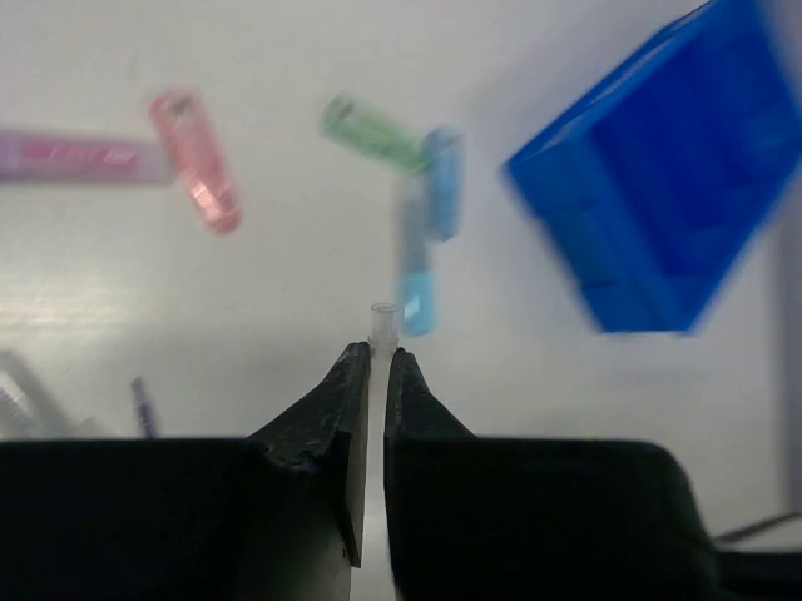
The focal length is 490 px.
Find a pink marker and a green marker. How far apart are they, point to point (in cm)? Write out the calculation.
Pink marker: at (196, 162), depth ≈ 28.9 cm
Green marker: at (370, 132), depth ≈ 34.7 cm
Difference across the image ≈ 10.6 cm
Depth difference = 34.7 − 28.9 = 5.8 cm
Total distance = √(difference across the image² + depth difference²) = √(10.6² + 5.8²) = 12.1 cm
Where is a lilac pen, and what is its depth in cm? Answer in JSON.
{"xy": [75, 153], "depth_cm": 25.6}
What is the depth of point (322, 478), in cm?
5.9
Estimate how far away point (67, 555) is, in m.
0.030
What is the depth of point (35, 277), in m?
0.257
